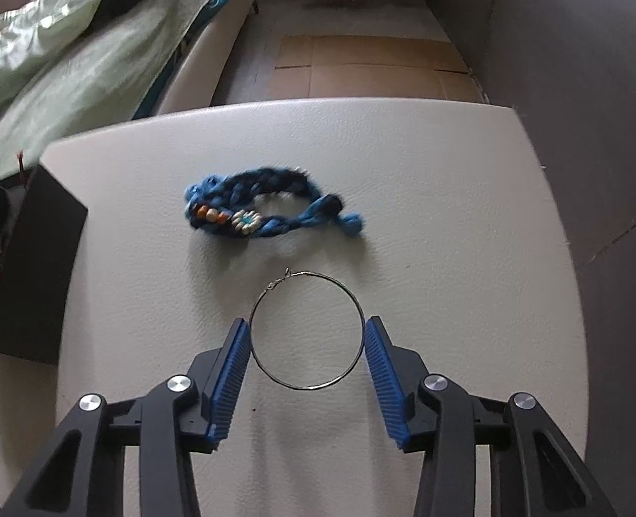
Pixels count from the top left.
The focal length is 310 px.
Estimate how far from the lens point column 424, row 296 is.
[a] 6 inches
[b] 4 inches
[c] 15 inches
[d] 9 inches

[a] 6 inches

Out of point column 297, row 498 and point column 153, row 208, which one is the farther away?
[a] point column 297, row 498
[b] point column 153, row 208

[b] point column 153, row 208

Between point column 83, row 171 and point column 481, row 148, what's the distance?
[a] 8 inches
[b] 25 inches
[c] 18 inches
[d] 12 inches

[d] 12 inches

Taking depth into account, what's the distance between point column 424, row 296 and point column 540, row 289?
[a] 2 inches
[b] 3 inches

[b] 3 inches

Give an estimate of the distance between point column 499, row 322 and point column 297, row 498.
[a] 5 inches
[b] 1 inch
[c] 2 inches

[a] 5 inches

